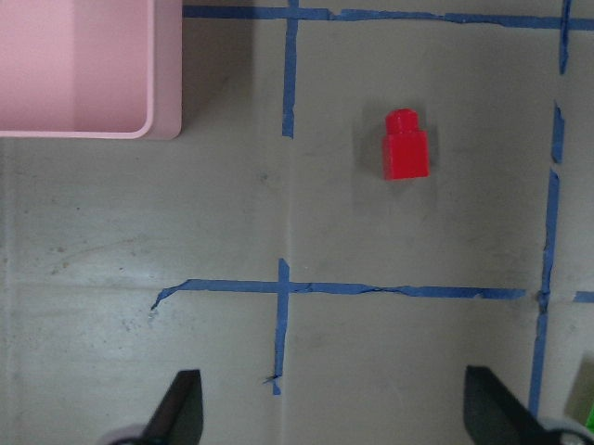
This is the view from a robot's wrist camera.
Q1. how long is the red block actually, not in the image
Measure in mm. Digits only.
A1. 56

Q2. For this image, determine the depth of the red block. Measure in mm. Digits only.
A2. 345

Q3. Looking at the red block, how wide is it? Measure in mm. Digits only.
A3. 35

